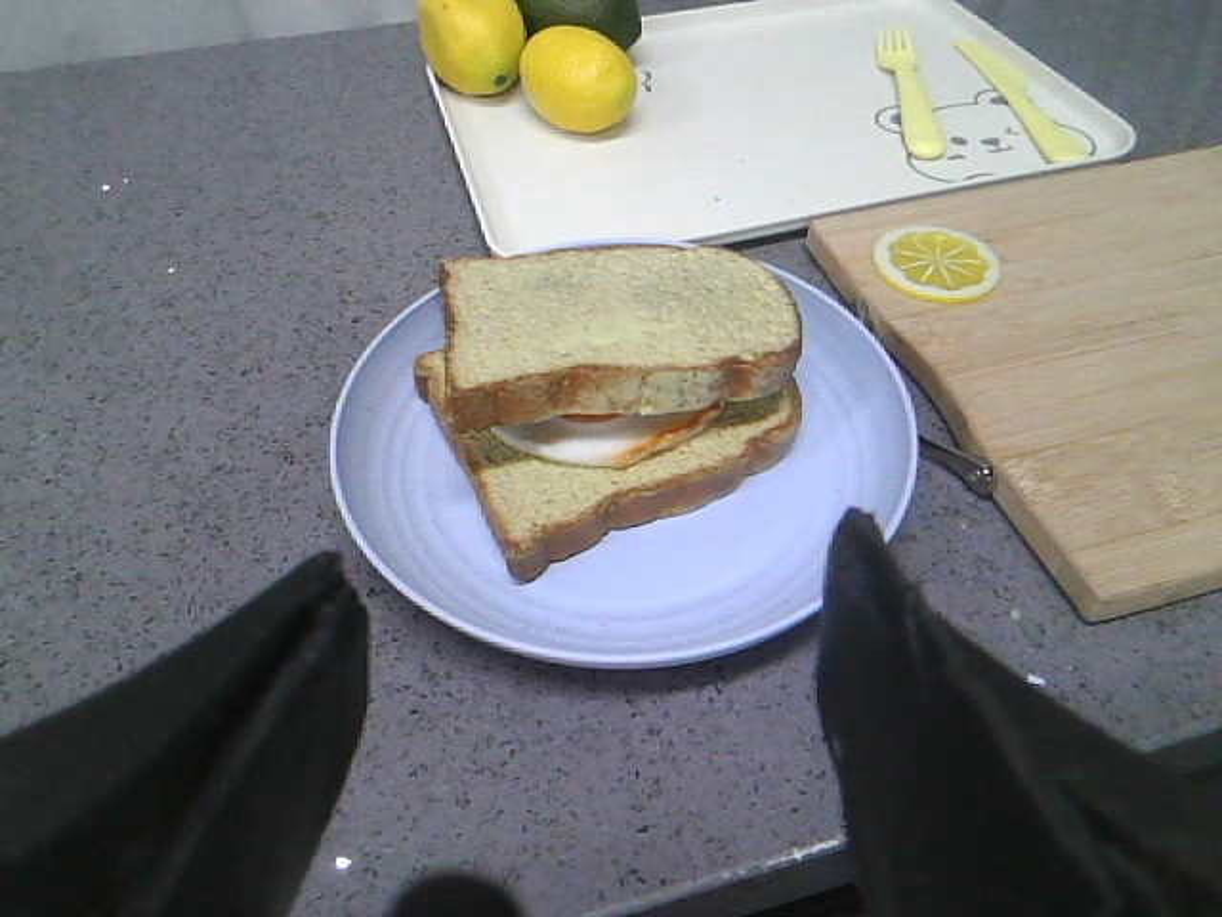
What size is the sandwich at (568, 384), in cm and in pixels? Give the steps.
True span ≈ 15.1 cm
Edge pixels: (447, 438), (786, 290)
Apparent span = √((786 - 447)² + (438 - 290)²) = 370 px
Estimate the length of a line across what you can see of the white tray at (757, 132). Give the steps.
True span ≈ 37.9 cm
Edge pixels: (464, 174), (1035, 60)
Apparent span = √((1035 - 464)² + (174 - 60)²) = 582 px
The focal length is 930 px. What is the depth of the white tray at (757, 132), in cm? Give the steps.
Depth = focal length · true span / apparent span = 930 · 37.9 / 582 = 60.6 cm
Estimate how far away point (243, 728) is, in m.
0.082
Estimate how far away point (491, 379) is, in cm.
33.0
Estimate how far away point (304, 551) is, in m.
0.361
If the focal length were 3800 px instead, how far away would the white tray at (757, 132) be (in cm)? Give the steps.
Depth = focal length · true span / apparent span = 3800 · 37.9 / 582 = 247.5 cm
